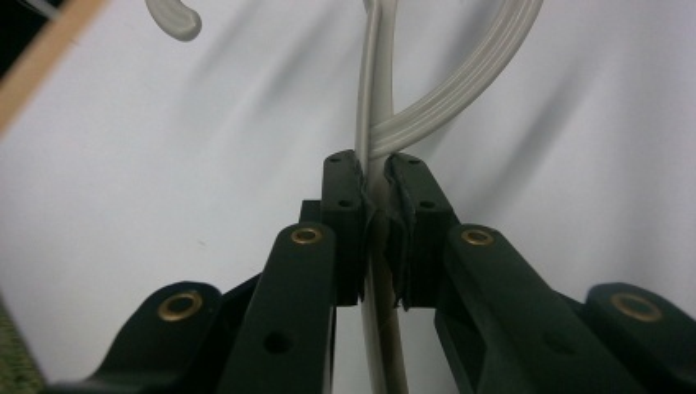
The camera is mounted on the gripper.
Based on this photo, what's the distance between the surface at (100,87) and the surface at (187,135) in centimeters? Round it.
9

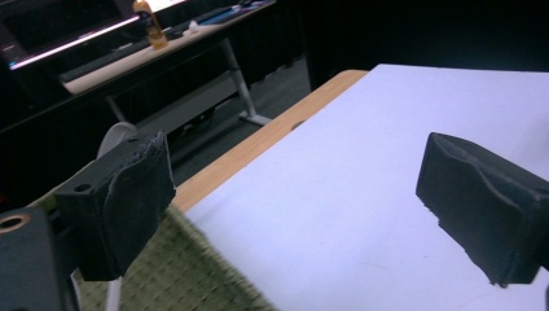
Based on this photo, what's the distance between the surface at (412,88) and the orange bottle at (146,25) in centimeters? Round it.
110

